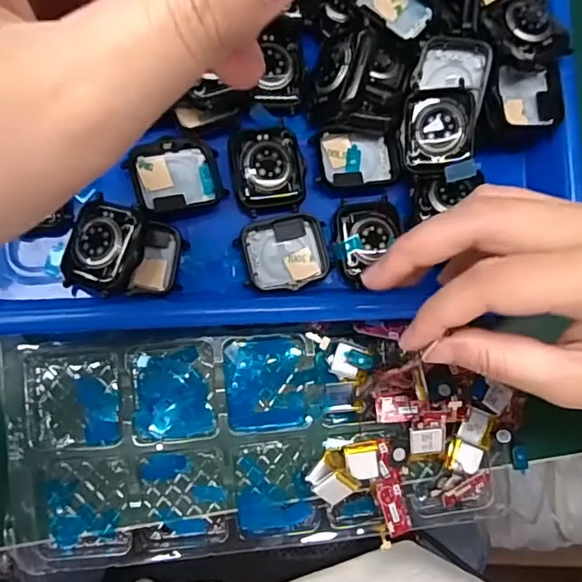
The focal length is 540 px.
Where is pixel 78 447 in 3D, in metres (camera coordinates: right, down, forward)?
(-0.111, 0.083, 0.273)

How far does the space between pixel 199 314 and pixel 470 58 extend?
7.61 inches

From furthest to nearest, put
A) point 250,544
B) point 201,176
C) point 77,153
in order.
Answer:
point 201,176 > point 250,544 > point 77,153

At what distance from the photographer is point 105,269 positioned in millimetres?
262

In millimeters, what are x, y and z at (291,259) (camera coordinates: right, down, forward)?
(0, -13, 292)

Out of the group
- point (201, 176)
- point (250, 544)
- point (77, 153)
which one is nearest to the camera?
point (77, 153)

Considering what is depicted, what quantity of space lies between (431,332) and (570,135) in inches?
6.55

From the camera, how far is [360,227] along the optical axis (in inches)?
11.47

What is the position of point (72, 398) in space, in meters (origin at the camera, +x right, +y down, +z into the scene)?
(-0.116, 0.059, 0.280)

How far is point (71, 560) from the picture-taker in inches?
10.08

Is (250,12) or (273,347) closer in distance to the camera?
(250,12)

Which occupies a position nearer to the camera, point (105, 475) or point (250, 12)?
point (250, 12)

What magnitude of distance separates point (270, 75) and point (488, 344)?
0.179 metres

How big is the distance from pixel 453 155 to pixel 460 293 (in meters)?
0.117

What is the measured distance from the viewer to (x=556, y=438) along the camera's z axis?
300 mm

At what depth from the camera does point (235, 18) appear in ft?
0.370

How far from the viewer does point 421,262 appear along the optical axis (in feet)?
0.690

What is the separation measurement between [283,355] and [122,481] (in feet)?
0.356

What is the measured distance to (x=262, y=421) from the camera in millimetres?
287

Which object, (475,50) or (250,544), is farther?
(475,50)

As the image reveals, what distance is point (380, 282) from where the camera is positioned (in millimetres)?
219

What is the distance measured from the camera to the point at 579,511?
2.623 ft

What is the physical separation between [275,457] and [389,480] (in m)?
0.063
